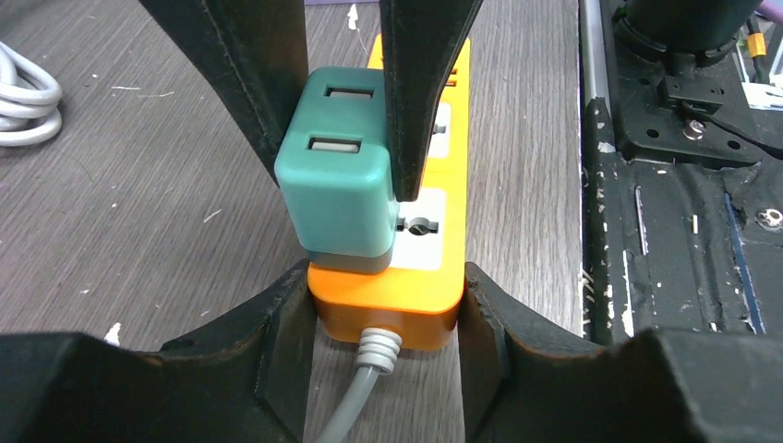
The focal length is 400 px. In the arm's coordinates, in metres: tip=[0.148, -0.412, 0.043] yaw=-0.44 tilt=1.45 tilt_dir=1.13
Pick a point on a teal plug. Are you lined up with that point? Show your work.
Teal plug: at (332, 163)
Spot straight below the gripper: (384, 271)
Error right in the image: about -0.010 m
Error up in the image: about -0.007 m (measured in the arm's xy plane; from this camera angle, the point appears above the landing spot)
Image right, in the arm's axes = (cos(yaw), sin(yaw)) = (cos(-0.44), sin(-0.44)) = (0.905, -0.426)
Image up, in the arm's axes = (-sin(yaw), cos(yaw)) = (0.426, 0.905)
Move = error right * image right + error up * image up = -0.010 * (0.905, -0.426) + (-0.007) * (0.426, 0.905) = (-0.012, -0.002) m
New position = tip + move = (0.148, -0.412) + (-0.012, -0.002) = (0.136, -0.414) m
Length of the move = sqrt((-0.012)^2 + (-0.002)^2) = 0.012 m
Lined up (within 0.02 m)? 0.012 < 0.02, so yes
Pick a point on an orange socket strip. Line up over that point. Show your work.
Orange socket strip: at (401, 300)
Spot straight below the gripper: (384, 271)
Error right in the image: about 0.005 m
Error up in the image: about -0.021 m
Image right, in the arm's axes = (cos(yaw), sin(yaw)) = (cos(-0.44), sin(-0.44)) = (0.905, -0.426)
Image up, in the arm's axes = (-sin(yaw), cos(yaw)) = (0.426, 0.905)
Move = error right * image right + error up * image up = 0.005 * (0.905, -0.426) + (-0.021) * (0.426, 0.905) = (-0.004, -0.021) m
New position = tip + move = (0.148, -0.412) + (-0.004, -0.021) = (0.144, -0.433) m
Length of the move = sqrt((-0.004)^2 + (-0.021)^2) = 0.021 m
Lined up before moving (within 0.02 m)? 0.021 >= 0.02, so no
